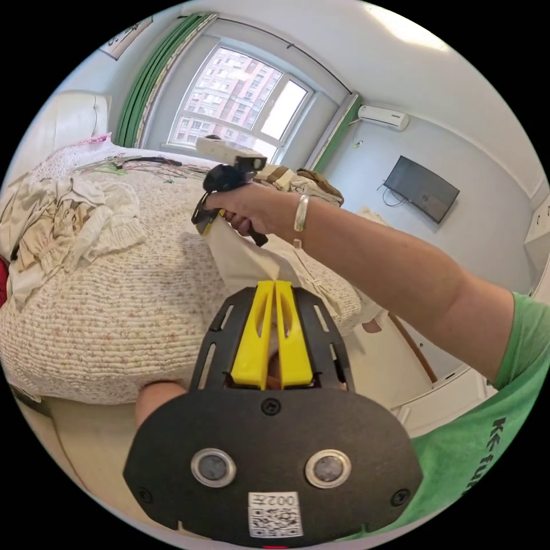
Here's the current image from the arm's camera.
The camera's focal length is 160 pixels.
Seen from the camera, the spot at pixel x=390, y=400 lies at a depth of 1.058 m.
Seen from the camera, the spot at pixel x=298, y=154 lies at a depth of 2.408 m.
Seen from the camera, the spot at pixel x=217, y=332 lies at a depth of 0.079 m.
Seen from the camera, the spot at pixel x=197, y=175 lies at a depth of 0.861 m.
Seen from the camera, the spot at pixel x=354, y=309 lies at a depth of 0.584 m.
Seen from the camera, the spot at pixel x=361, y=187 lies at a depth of 2.126 m.
